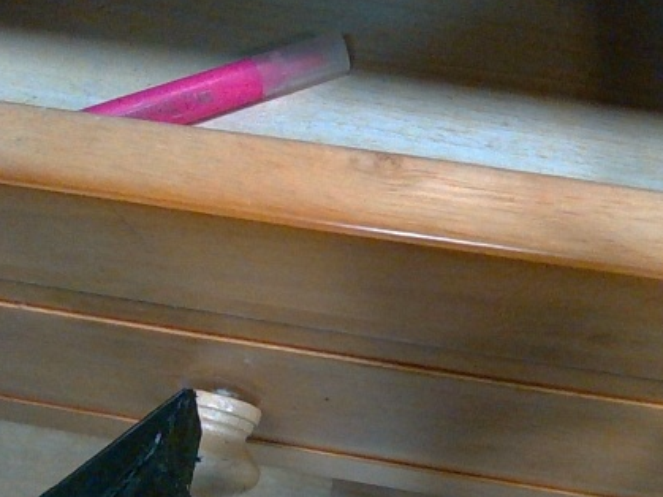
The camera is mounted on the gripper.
Give me the range from the camera to the spot at pixel (374, 7). (in centimetres) Leave out the unit. 25.7
Estimate the camera's range to the spot at pixel (253, 214). (in centimetres) Leave out the unit. 7.5
Estimate how far the spot at pixel (253, 214) lies from the spot at pixel (628, 225) in the physical scene. (in centimetres) Leave out the unit. 4.4
What's the depth of the spot at pixel (606, 303) in this frame, in centimetres? Leave out the unit. 7.3
At what distance from the camera does the spot at pixel (157, 437) appear, in centimetres? Leave out the unit. 8.7
